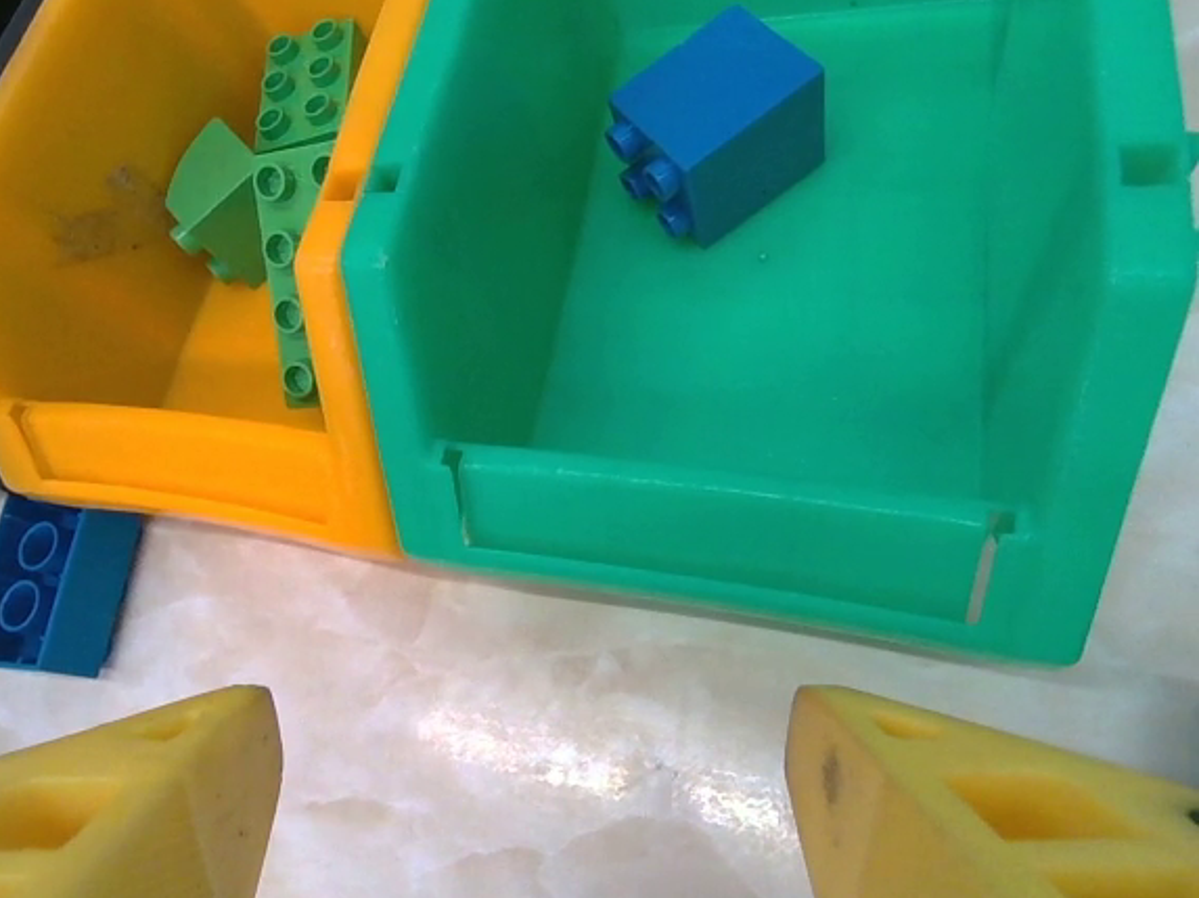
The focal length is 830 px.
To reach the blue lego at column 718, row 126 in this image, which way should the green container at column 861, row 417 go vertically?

Up.

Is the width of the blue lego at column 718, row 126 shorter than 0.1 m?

Yes.

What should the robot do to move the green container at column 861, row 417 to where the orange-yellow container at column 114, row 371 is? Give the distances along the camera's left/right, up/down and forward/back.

0.189 m to the left, then 0.013 m up, then 0.052 m forward.

